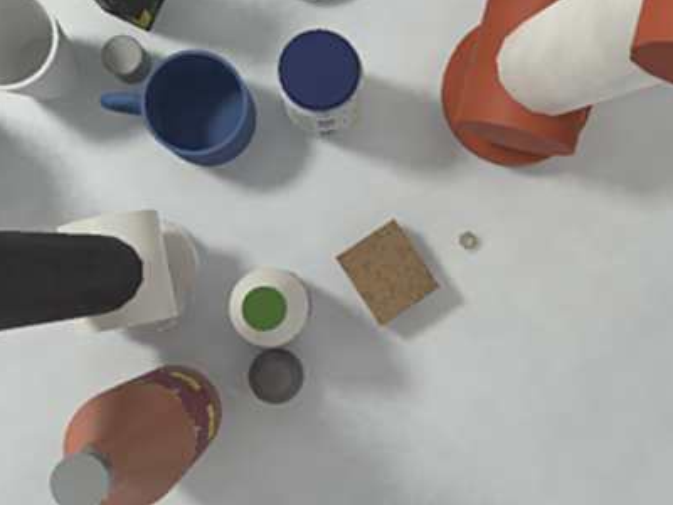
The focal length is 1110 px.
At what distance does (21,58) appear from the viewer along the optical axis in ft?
2.93

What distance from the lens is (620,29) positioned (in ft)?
1.81

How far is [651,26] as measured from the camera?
0.46 m

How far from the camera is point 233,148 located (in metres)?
0.85

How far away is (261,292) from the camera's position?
0.74m

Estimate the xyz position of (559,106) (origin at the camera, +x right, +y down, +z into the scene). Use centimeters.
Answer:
(14.6, -9.5, 71.7)

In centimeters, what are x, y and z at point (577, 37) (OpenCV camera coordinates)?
(13.4, -11.9, 60.6)

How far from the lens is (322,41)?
75.9 cm

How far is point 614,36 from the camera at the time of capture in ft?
1.84

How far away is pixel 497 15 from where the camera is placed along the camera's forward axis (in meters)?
0.78

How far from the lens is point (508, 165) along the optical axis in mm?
875
